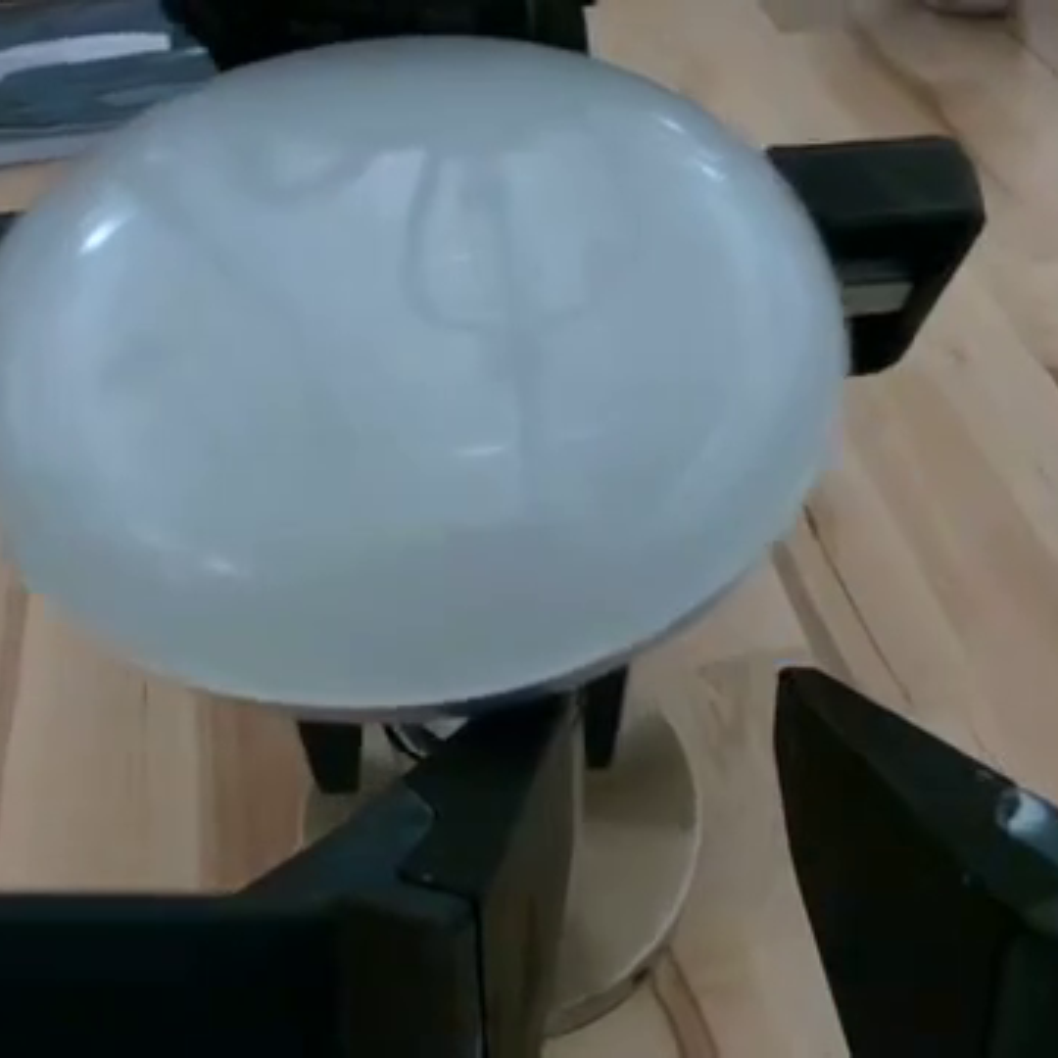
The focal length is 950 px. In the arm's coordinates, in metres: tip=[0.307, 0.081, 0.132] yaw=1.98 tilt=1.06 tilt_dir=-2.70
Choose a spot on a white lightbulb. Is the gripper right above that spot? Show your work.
White lightbulb: at (398, 380)
Spot straight below the gripper: (659, 1005)
Offset right in the image ≈ -0.026 m
Offset up in the image ≈ 0.012 m
Image right, in the arm's axes = (cos(yaw), sin(yaw)) = (cos(1.98), sin(1.98)) = (-0.398, 0.917)
Image up, in the arm's axes = (-sin(yaw), cos(yaw)) = (-0.917, -0.398)
Move = offset right × image right + offset up × image up = -0.026 × (-0.398, 0.917) + 0.012 × (-0.917, -0.398) = (-0.001, -0.029) m
New position = tip + move = (0.307, 0.081) + (-0.001, -0.029) = (0.306, 0.052) m
Distance to move = √((-0.001)² + (-0.029)²) = 0.029 m
Lined up (within 0.02 m)? 0.029 ≥ 0.02, so no
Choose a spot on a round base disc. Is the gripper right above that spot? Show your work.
Round base disc: at (639, 812)
Spot straight below the gripper: (659, 1005)
Offset right in the image ≈ -0.003 m
Offset up in the image ≈ 0.038 m
Image right, in the arm's axes = (cos(yaw), sin(yaw)) = (cos(1.98), sin(1.98)) = (-0.398, 0.917)
Image up, in the arm's axes = (-sin(yaw), cos(yaw)) = (-0.917, -0.398)
Move = offset right × image right + offset up × image up = -0.003 × (-0.398, 0.917) + 0.038 × (-0.917, -0.398) = (-0.034, -0.018) m
New position = tip + move = (0.307, 0.081) + (-0.034, -0.018) = (0.273, 0.063) m
Distance to move = √((-0.034)² + (-0.018)²) = 0.038 m
Lined up (within 0.02 m)? 0.038 ≥ 0.02, so no
